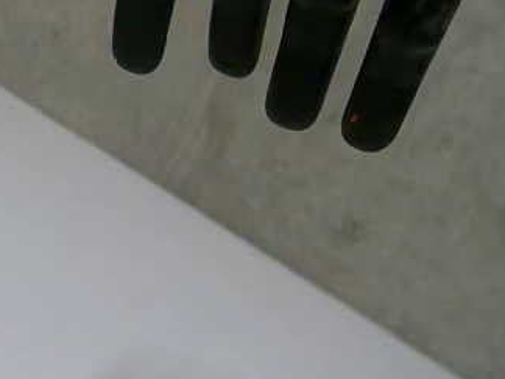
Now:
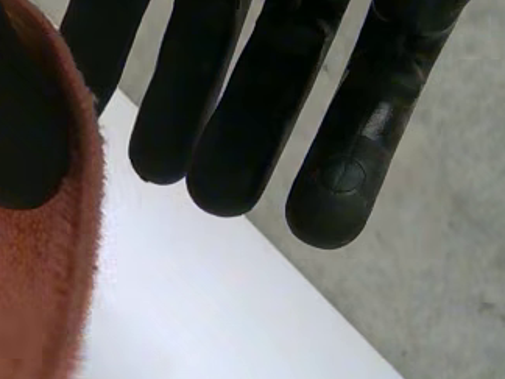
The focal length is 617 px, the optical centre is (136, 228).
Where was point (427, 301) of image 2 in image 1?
[500, 319]
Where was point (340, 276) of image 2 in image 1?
[403, 311]
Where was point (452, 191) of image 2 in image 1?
[495, 206]
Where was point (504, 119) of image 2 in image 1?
out of view
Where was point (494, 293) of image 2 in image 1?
out of view
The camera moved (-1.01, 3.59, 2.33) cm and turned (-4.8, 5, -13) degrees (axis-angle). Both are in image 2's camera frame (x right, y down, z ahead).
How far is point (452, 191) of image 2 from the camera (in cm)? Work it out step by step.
Match in image 1: (495, 206)
Lens distortion: small
With the camera's turn undone = (495, 206) rotated by (4.8, -5, 13) degrees = (429, 229)
Disparity in y = 229 - 191 = 38 px
Pixels from centre = 229 - 228 = 1 px
Depth = (focal length × move down - pixels from centre × move ahead) / disparity = (617 × 3.59 - 1 × 2.33) / 38 = (2215.03 - 2.33) / 38 = 2212.7 / 38 = 58.2 cm
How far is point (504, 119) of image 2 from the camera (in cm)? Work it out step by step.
Match in image 1: out of view, so can't triangulate
Estimated depth ≈ 54.7 cm
